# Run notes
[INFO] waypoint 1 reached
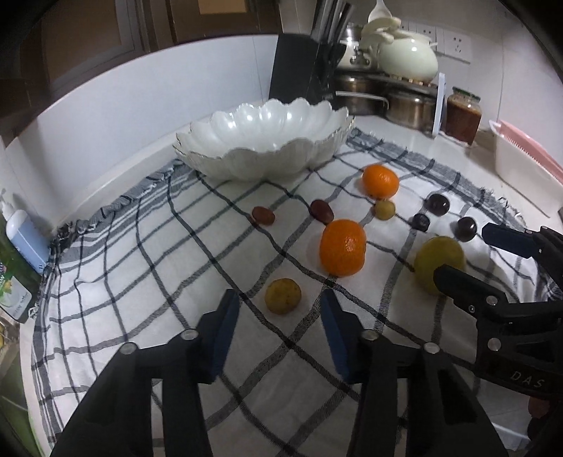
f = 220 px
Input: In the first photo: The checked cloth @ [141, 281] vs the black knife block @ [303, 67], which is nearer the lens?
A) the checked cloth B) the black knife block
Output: A
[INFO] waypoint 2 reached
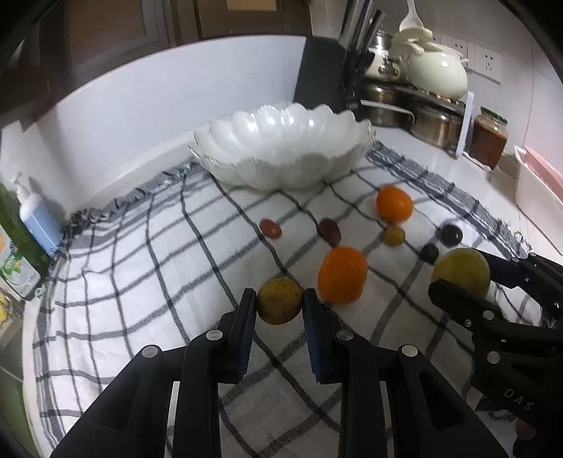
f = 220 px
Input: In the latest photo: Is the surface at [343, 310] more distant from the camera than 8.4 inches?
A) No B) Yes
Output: A
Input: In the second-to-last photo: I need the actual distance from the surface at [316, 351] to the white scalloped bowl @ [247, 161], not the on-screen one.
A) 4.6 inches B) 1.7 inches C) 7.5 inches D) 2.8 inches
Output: C
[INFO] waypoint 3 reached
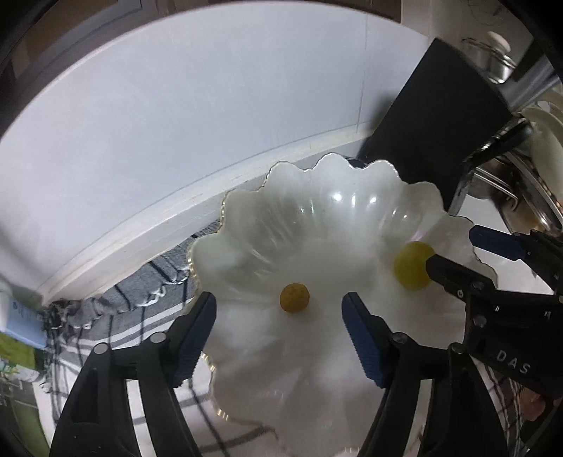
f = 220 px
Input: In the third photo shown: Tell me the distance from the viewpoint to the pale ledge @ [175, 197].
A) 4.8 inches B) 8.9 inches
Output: B
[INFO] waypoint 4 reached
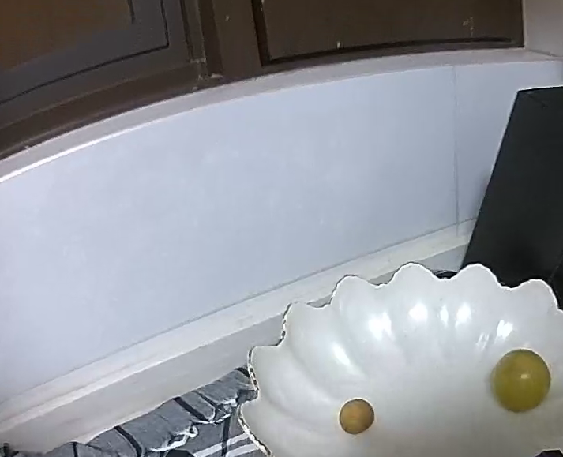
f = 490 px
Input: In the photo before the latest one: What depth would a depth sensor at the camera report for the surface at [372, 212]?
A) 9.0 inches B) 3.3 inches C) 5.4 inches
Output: A
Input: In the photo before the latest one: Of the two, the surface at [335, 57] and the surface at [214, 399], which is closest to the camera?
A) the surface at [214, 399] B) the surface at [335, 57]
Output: A
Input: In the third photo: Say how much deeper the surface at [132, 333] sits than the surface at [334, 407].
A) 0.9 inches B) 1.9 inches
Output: B
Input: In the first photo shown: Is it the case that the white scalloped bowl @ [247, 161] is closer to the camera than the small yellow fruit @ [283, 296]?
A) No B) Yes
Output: A
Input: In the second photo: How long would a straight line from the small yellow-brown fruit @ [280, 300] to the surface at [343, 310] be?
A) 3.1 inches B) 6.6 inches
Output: A
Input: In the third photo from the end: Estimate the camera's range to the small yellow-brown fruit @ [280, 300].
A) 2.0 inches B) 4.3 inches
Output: B
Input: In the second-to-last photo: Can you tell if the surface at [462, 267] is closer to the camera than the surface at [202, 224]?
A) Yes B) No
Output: A
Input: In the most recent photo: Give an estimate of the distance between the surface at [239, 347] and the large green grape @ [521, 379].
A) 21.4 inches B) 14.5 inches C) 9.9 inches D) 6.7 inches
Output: C
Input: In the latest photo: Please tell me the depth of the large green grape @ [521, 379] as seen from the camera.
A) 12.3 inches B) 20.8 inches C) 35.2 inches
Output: A
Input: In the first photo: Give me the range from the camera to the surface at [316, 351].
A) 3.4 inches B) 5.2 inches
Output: B
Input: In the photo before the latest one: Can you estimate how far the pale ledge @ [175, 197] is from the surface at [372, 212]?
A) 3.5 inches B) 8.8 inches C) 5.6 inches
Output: B
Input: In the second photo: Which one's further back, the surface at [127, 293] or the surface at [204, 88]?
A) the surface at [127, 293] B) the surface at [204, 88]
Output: B
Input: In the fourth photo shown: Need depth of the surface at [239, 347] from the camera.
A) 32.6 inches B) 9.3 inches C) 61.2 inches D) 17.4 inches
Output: D
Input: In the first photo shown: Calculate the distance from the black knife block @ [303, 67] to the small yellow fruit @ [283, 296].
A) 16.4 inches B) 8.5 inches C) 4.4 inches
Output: A
